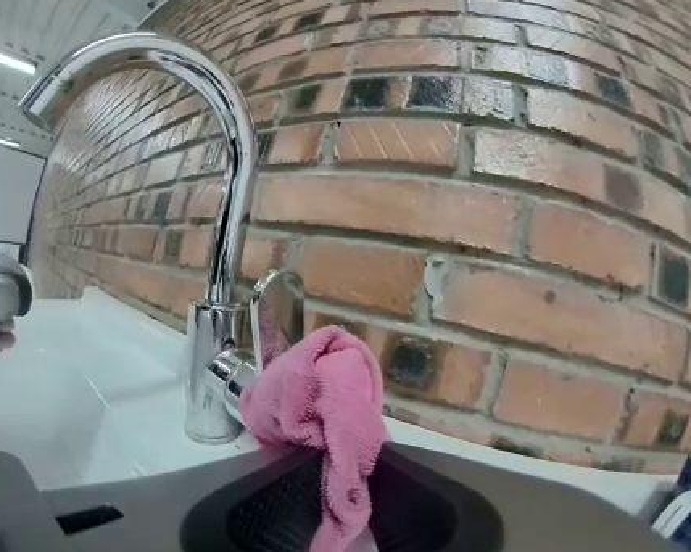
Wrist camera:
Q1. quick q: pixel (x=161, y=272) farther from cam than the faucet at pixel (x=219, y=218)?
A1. Yes.

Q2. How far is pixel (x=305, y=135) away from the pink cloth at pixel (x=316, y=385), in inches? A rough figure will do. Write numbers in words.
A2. Ten inches.

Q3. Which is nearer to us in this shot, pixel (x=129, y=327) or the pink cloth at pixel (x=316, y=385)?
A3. The pink cloth at pixel (x=316, y=385).

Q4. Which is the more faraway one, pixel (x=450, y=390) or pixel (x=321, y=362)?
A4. Pixel (x=450, y=390).

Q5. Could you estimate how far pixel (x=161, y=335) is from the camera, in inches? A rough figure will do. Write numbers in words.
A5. Ten inches.

